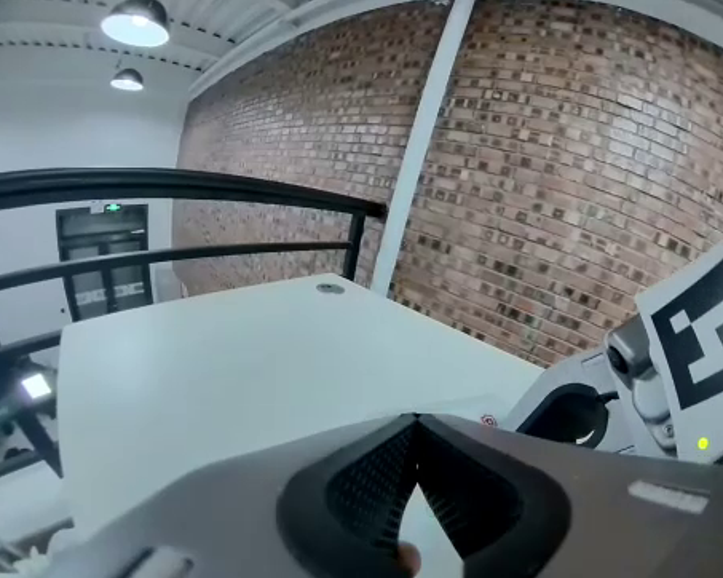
Is the surface at (x=291, y=414) nearer the camera than the surface at (x=355, y=257) is?
[a] Yes [b] No
a
Compared with the surface at (x=592, y=304), is the surface at (x=490, y=340) farther from the camera?
[a] No [b] Yes
b
Which is nearer to the camera, would you say: the surface at (x=514, y=318) or the surface at (x=495, y=399)?
[a] the surface at (x=495, y=399) [b] the surface at (x=514, y=318)
a
Say the depth of the surface at (x=466, y=248).
[a] 1.050 m [b] 2.788 m [c] 4.543 m [d] 1.711 m
a
